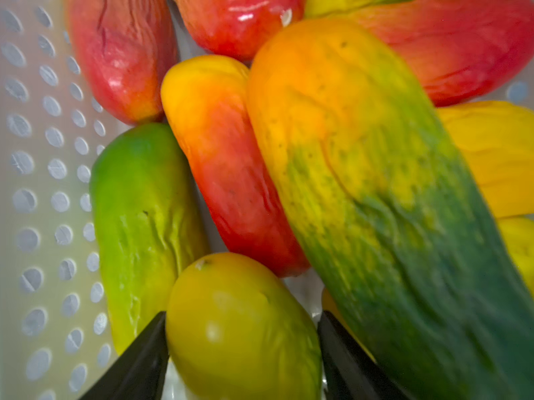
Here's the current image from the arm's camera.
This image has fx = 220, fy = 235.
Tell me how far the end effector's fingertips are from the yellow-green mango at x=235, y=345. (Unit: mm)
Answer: 29 mm
